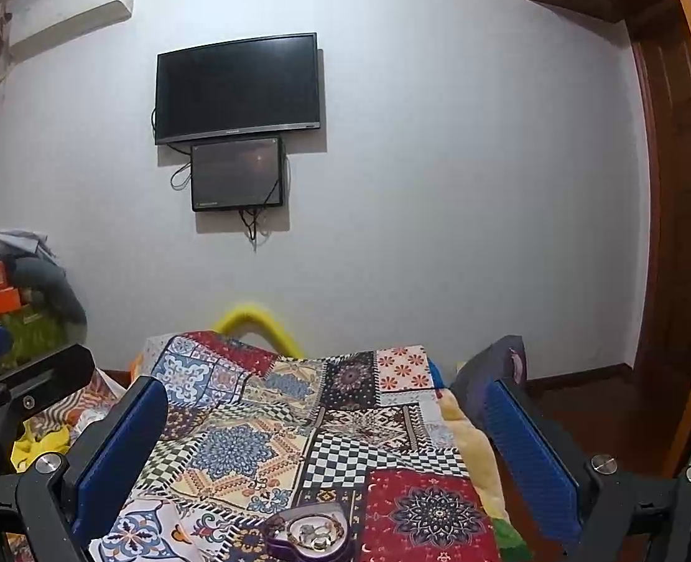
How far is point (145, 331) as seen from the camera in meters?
1.669

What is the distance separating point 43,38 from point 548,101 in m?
2.696

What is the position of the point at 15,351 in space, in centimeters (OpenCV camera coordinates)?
(-144.3, 32.1, 121.0)

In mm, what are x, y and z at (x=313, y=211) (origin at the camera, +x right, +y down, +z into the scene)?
(-134, -291, 1590)

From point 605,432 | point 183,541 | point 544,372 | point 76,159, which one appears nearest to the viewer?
point 183,541

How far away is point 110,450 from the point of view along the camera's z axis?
0.284ft

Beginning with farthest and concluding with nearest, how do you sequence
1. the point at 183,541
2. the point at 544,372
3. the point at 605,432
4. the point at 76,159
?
1. the point at 544,372
2. the point at 76,159
3. the point at 605,432
4. the point at 183,541

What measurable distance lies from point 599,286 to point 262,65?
193.7 centimetres

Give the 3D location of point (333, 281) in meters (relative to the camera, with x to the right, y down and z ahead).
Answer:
(-0.053, 0.003, 1.648)

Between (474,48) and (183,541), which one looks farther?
(474,48)

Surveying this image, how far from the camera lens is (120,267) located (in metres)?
1.606

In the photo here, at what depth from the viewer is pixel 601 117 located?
152.7 centimetres

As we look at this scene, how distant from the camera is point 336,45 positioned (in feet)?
4.770

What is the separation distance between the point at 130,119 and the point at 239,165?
2.082 ft

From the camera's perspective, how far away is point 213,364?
846 mm

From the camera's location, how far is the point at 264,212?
5.203ft

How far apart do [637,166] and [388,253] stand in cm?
150.8

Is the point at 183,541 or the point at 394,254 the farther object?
the point at 394,254

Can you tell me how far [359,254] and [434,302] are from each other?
0.399m

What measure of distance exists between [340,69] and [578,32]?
1329mm

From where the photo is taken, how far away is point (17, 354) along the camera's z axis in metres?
1.218

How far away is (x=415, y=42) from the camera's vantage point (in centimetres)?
145.6
